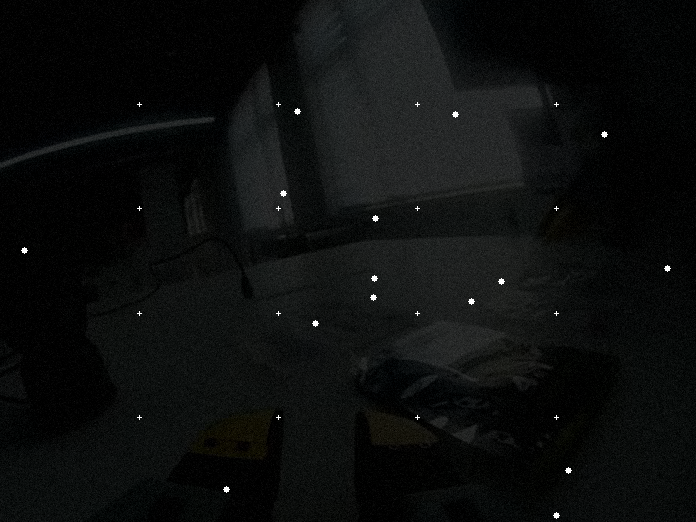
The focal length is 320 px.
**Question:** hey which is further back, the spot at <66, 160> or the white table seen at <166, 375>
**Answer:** It would be the spot at <66, 160>.

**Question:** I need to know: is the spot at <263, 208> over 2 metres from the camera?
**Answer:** Yes.

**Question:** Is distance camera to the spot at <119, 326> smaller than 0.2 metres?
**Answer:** No.

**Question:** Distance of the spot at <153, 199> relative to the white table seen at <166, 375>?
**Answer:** Straight line: 5.3 metres.

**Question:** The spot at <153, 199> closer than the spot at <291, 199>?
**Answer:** No.

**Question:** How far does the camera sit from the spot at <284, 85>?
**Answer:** Close to 2.5 metres.

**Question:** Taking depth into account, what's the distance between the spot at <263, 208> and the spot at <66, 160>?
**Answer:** Looks like 3.0 metres.

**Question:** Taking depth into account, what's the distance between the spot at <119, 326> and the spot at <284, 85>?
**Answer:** Approximately 2.7 metres.

